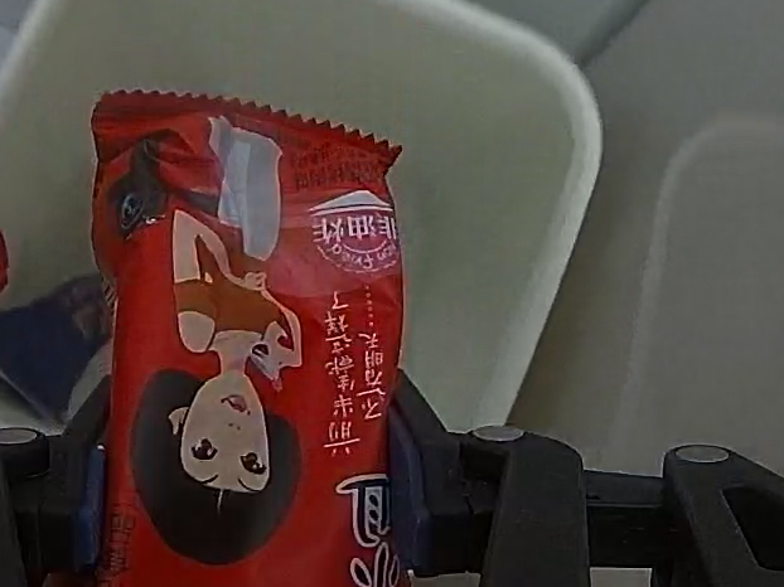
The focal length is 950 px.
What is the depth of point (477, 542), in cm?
9.3
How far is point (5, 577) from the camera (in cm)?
6.8
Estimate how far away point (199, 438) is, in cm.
9.8
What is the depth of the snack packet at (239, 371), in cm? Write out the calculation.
Actual span ~ 3.4 cm
Opposite edges: (112, 372), (399, 371)
Span in the image = sqrt((399 - 112)**2 + (372 - 371)**2) = 287 px
Depth = focal length * actual span / span in the image = 950 * 3.4 / 287 = 11.3 cm
